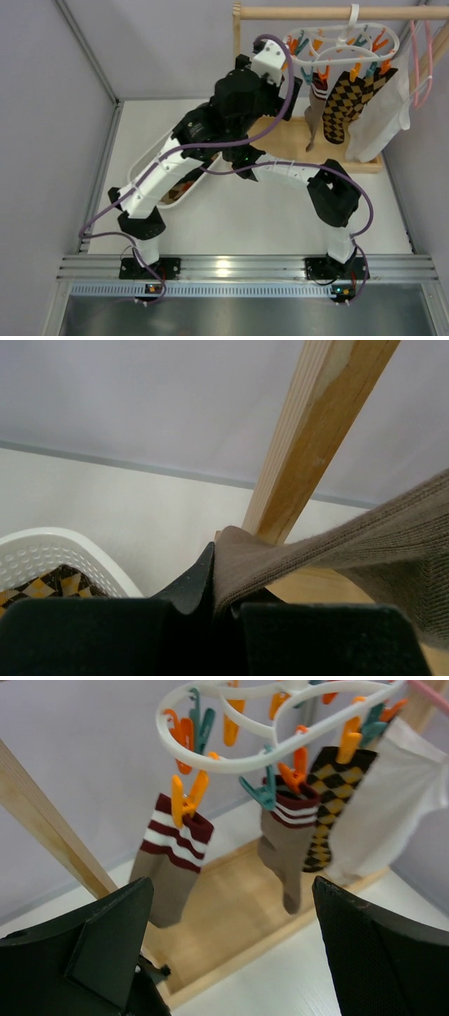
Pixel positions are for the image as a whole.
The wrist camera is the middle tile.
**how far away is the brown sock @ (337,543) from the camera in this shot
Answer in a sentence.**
It's 7.3 cm away.

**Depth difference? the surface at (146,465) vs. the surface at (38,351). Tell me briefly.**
13.3 cm behind.

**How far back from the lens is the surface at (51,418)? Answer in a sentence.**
That's 47.9 cm.

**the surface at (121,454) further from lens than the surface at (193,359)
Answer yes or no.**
Yes.

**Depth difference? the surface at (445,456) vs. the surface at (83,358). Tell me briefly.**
by 6.5 cm

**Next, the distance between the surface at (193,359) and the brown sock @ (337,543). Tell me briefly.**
Roughly 39.0 cm.

